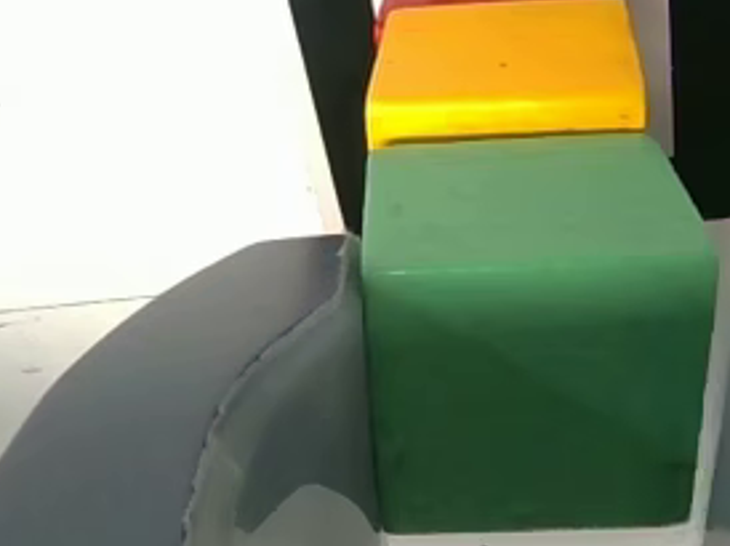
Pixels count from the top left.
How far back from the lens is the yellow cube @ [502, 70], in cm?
15.3 cm

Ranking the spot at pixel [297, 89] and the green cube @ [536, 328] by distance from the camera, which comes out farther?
The spot at pixel [297, 89]

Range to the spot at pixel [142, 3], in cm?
23.4 cm

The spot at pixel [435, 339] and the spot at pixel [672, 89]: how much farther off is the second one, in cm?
11.7 cm

